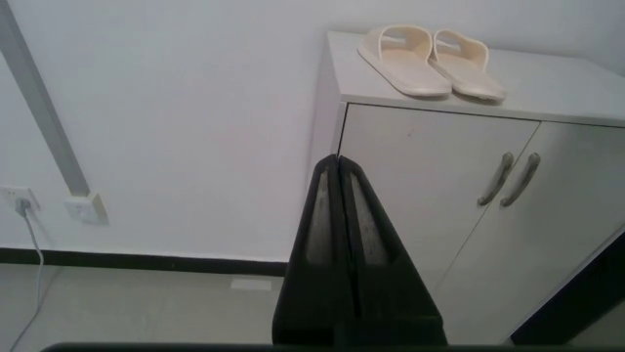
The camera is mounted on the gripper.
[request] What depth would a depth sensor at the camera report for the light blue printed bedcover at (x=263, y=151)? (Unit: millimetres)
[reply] I can't find the light blue printed bedcover in this picture.
[request] Find a handle and give the pixel.
[reply] (x=528, y=175)
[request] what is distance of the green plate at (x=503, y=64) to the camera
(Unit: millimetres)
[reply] I can't see the green plate here.
